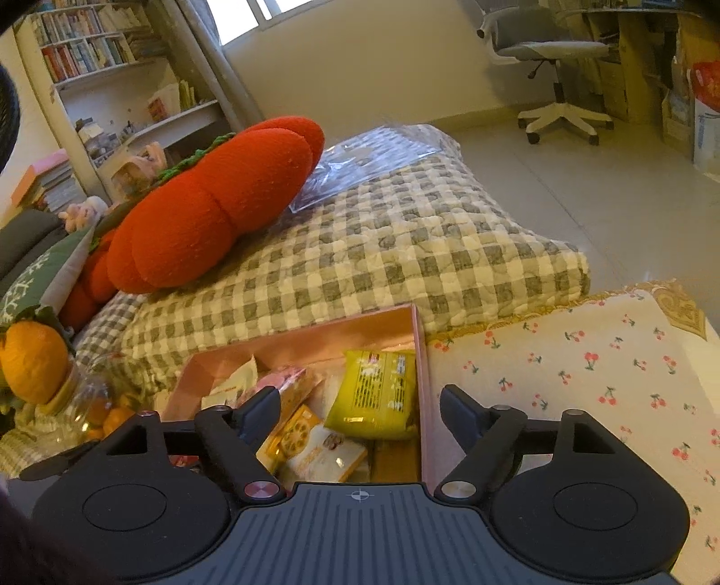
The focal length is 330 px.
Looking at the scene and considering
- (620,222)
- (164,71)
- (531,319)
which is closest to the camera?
(531,319)

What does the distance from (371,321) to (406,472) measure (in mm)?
131

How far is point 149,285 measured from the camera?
371 mm

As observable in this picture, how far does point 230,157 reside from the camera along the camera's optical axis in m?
0.333

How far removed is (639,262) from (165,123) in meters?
1.811

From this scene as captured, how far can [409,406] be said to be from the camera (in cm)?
22.6

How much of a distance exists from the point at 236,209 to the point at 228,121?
167.4 cm

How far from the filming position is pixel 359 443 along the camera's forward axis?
8.57 inches

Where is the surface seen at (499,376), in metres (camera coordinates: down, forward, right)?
(0.052, 0.245, 0.109)

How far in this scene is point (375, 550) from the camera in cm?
4.2

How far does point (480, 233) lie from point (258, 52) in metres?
2.104

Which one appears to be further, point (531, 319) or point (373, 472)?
point (531, 319)

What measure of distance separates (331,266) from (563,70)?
2108 mm

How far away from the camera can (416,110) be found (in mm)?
1767

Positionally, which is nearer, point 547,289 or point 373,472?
point 373,472

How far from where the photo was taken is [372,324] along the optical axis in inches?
11.36

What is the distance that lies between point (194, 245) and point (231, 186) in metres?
0.075

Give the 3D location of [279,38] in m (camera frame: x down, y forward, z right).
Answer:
(-1.638, 1.491, -0.492)

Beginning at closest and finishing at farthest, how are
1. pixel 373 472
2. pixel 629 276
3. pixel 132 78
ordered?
pixel 373 472 → pixel 629 276 → pixel 132 78

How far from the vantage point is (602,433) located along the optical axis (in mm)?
68

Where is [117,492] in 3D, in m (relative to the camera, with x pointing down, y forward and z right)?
(0.035, 0.045, -0.047)

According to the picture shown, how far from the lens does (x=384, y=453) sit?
0.218 metres

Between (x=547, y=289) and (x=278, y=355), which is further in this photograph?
(x=278, y=355)
